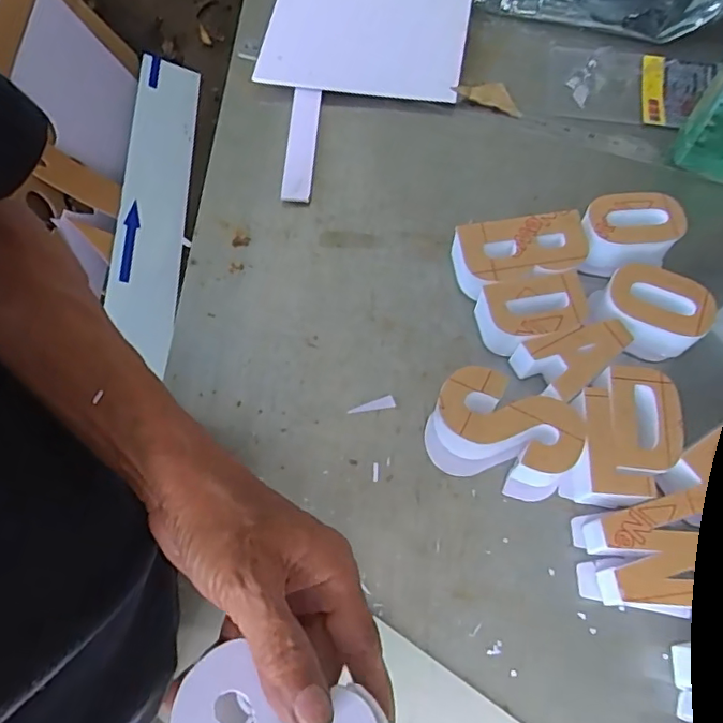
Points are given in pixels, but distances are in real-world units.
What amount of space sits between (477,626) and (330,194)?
1.355 feet

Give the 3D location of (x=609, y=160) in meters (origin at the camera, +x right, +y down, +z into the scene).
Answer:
(0.256, -0.207, 0.617)

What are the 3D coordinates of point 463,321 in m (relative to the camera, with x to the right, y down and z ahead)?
(0.092, -0.036, 0.539)

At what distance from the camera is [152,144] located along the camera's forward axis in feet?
5.117

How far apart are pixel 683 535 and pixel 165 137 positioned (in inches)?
60.99

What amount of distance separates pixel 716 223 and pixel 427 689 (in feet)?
1.682

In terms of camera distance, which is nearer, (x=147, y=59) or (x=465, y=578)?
(x=465, y=578)

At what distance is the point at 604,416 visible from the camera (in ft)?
1.517

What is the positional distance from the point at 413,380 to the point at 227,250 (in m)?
0.217

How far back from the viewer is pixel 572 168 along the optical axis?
0.617 meters

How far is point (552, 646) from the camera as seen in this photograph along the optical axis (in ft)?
1.438

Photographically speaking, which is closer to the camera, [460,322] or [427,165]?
[460,322]

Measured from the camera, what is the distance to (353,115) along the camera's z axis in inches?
25.35

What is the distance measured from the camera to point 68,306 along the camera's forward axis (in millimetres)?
300

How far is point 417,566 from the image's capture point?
45.8 centimetres

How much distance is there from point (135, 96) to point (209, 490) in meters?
1.571

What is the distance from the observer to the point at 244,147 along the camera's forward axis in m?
0.624

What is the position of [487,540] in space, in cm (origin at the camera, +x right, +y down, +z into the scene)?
(9.9, 14.0, 46.8)

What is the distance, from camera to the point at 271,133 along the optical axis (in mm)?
635

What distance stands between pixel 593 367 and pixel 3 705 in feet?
1.425

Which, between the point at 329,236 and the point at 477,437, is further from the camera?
the point at 329,236

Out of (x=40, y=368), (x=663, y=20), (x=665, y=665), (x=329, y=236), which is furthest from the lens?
(x=663, y=20)

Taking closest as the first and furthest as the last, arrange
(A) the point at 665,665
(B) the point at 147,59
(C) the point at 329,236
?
(A) the point at 665,665 < (C) the point at 329,236 < (B) the point at 147,59
